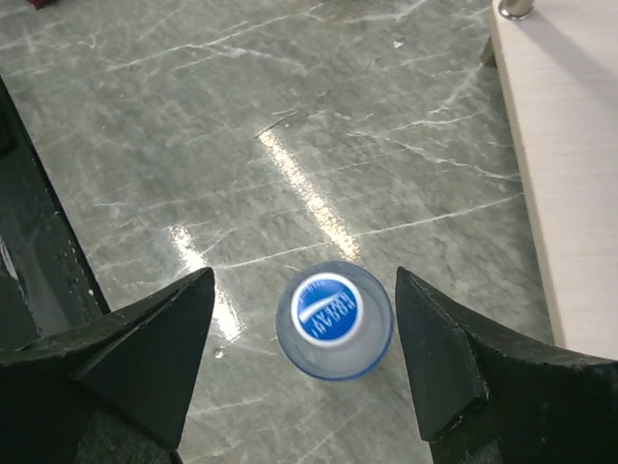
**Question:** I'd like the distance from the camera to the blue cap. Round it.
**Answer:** around 15 cm

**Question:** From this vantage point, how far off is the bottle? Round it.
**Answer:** around 15 cm

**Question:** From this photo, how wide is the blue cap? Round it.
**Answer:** around 3 cm

